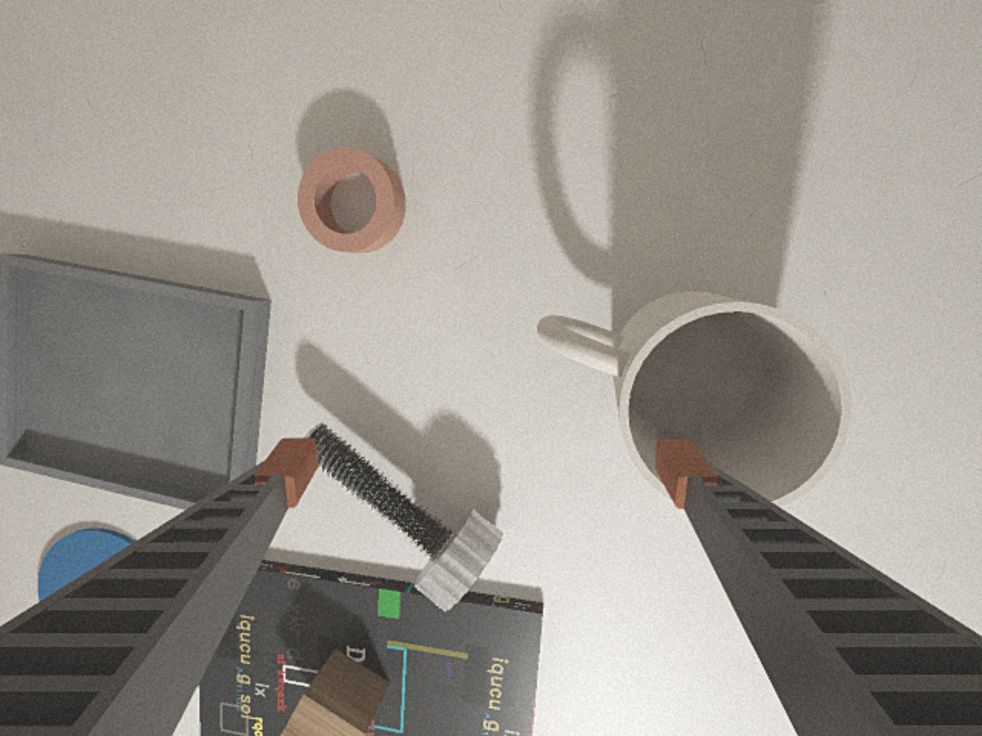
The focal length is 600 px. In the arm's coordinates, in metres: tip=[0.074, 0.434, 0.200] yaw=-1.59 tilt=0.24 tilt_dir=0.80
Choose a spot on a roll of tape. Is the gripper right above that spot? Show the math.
Roll of tape: pixel (321, 200)
Where the gripper would land: (539, 364)
Gap right in the image: about -0.111 m
Gap up in the image: about 0.082 m
Image right, in the arm's axes = (cos(yaw), sin(yaw)) = (cos(-1.59), sin(-1.59)) = (-0.019, -1.000)
Image up, in the arm's axes = (-sin(yaw), cos(yaw)) = (1.000, -0.019)
Move = gap right * image right + gap up * image up = -0.111 * (-0.019, -1.000) + 0.082 * (1.000, -0.019) = (0.084, 0.109) m
Target = tip + move = (0.074, 0.434) + (0.084, 0.109) = (0.158, 0.543) m
Distance to move = sqrt(0.084^2 + 0.109^2) = 0.138 m
Lined up (within 0.02 m)? 0.138 >= 0.02, so no
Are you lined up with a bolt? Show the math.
Bolt: pixel (439, 540)
Where the gripper would land: (539, 364)
Gap right in the image: about -0.046 m
Gap up in the image: about -0.087 m
Image right, in the arm's axes = (cos(yaw), sin(yaw)) = (cos(-1.59), sin(-1.59)) = (-0.019, -1.000)
Image up, in the arm's axes = (-sin(yaw), cos(yaw)) = (1.000, -0.019)
Move = gap right * image right + gap up * image up = -0.046 * (-0.019, -1.000) + (-0.087) * (1.000, -0.019) = (-0.086, 0.048) m
Target = tip + move = (0.074, 0.434) + (-0.086, 0.048) = (-0.012, 0.482) m
Distance to move = sqrt((-0.086)^2 + 0.048^2) = 0.098 m
Lined up (within 0.02 m)? 0.098 >= 0.02, so no
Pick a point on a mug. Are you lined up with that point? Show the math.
Mug: pixel (721, 388)
Where the gripper would land: (539, 364)
Gap right in the image: about 0.088 m
Gap up in the image: about -0.008 m
Image right, in the arm's axes = (cos(yaw), sin(yaw)) = (cos(-1.59), sin(-1.59)) = (-0.019, -1.000)
Image up, in the arm's axes = (-sin(yaw), cos(yaw)) = (1.000, -0.019)
Move = gap right * image right + gap up * image up = 0.088 * (-0.019, -1.000) + (-0.008) * (1.000, -0.019) = (-0.010, -0.088) m
Target = tip + move = (0.074, 0.434) + (-0.010, -0.088) = (0.064, 0.346) m
Distance to move = sqrt((-0.010)^2 + (-0.088)^2) = 0.089 m
Lined up (within 0.02 m)? 0.089 >= 0.02, so no
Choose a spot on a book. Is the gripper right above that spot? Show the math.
Book: pixel (387, 635)
Where the gripper would land: (539, 364)
Gap right in the image: about -0.082 m
Gap up in the image: about -0.156 m
Image right, in the arm's axes = (cos(yaw), sin(yaw)) = (cos(-1.59), sin(-1.59)) = (-0.019, -1.000)
Image up, in the arm's axes = (-sin(yaw), cos(yaw)) = (1.000, -0.019)
Move = gap right * image right + gap up * image up = -0.082 * (-0.019, -1.000) + (-0.156) * (1.000, -0.019) = (-0.154, 0.085) m
Target = tip + move = (0.074, 0.434) + (-0.154, 0.085) = (-0.080, 0.519) m
Distance to move = sqrt((-0.154)^2 + 0.085^2) = 0.176 m
Lined up (within 0.02 m)? 0.176 >= 0.02, so no
